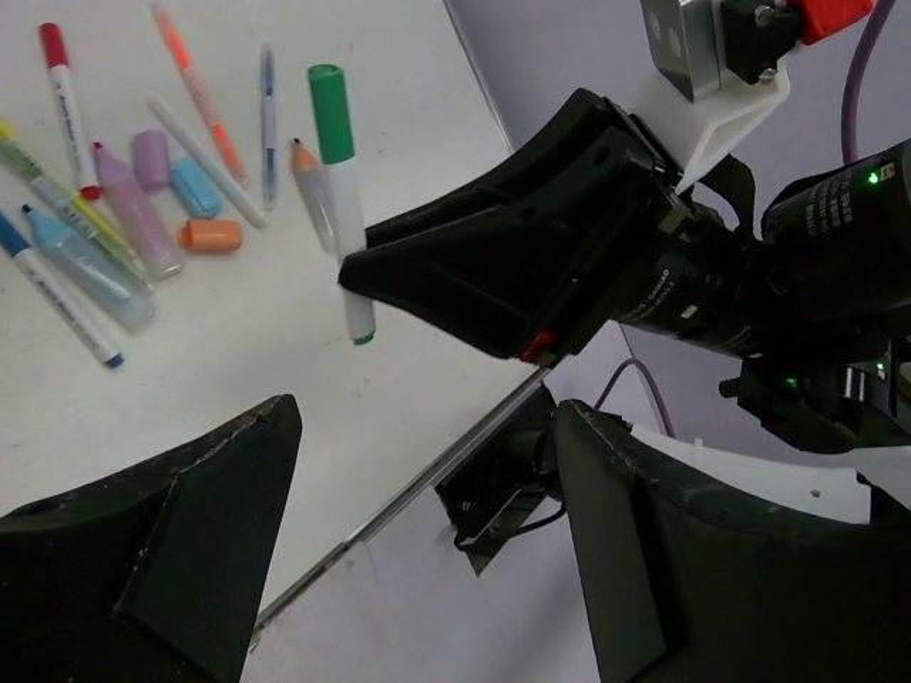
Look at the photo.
How far must the jaws travel forward to reach the level of the orange cap?
a: 252 millimetres
b: 165 millimetres
a
580 millimetres forward along the gripper axis — would that still leave it short of the orange pen?
a: No
b: Yes
a
